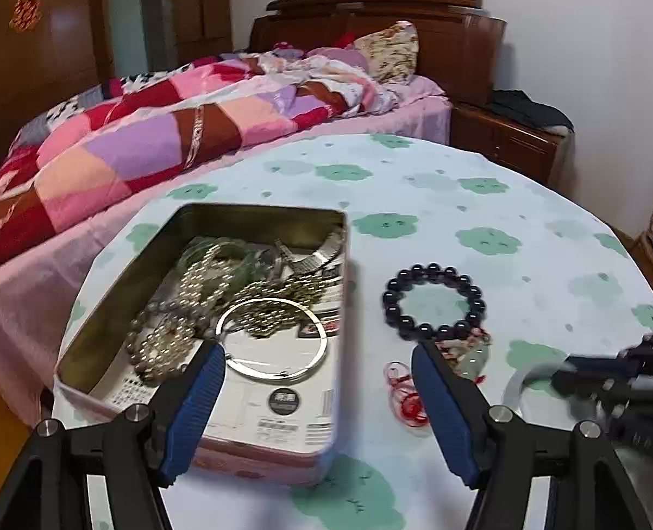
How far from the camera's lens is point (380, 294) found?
259 mm

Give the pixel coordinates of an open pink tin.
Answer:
[200, 449]

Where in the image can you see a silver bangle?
(269, 377)

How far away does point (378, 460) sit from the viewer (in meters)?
0.157

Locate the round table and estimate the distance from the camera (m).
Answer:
[477,221], 0.334 m

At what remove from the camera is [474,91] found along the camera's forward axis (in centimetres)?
132.8

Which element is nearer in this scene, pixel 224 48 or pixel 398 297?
pixel 398 297

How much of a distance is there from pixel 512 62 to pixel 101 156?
5.937 ft

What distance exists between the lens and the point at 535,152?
1.144 m

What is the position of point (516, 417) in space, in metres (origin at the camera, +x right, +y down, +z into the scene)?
(0.049, 0.040, 0.070)

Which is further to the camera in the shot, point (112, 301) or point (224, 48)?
point (224, 48)

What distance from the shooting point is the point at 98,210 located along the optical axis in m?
0.632

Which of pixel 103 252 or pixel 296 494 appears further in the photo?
pixel 103 252

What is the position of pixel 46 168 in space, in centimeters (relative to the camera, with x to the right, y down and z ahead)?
(-71.8, -24.6, 60.6)

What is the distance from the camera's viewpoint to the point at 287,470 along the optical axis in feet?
0.408

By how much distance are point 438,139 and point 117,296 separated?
57.49 inches

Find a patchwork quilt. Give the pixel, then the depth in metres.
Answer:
(151, 140), 0.711 metres

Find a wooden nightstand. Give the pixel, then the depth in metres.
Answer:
[509, 140], 1.219 metres

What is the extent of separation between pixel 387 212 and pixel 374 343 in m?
0.169

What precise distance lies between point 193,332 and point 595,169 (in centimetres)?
185.7

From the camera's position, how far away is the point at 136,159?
68.4 cm

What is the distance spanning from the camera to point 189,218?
0.284m

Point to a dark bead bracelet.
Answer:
(393,305)
